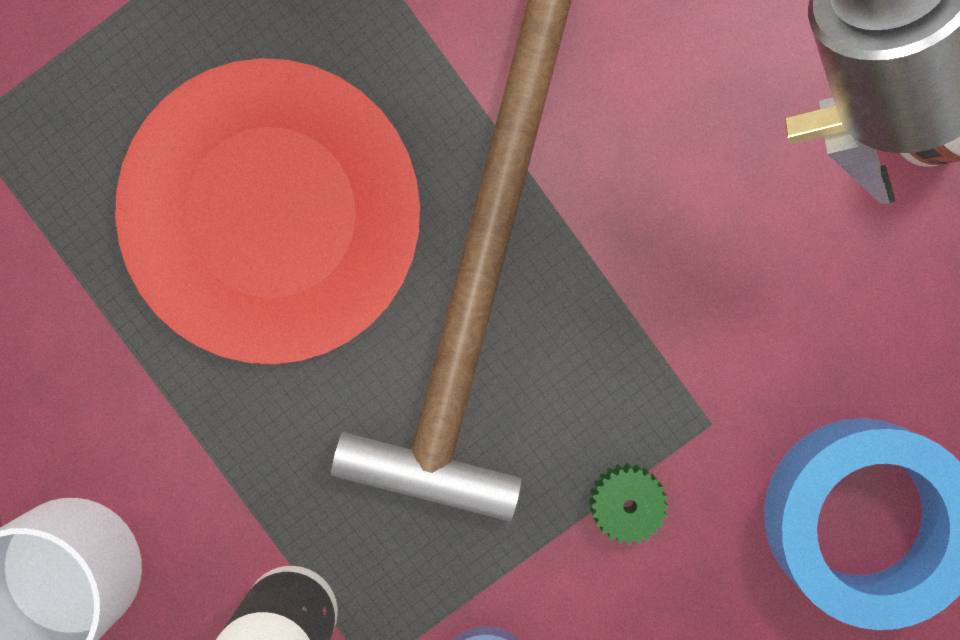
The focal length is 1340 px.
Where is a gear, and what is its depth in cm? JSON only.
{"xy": [631, 516], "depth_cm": 79.0}
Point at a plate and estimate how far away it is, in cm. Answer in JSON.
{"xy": [267, 211], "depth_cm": 79.7}
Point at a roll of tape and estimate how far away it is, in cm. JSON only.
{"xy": [896, 584], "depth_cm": 78.1}
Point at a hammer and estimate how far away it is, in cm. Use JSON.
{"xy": [471, 301], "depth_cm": 77.9}
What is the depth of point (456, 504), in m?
0.79
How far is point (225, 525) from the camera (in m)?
0.81
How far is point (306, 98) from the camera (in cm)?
78.7
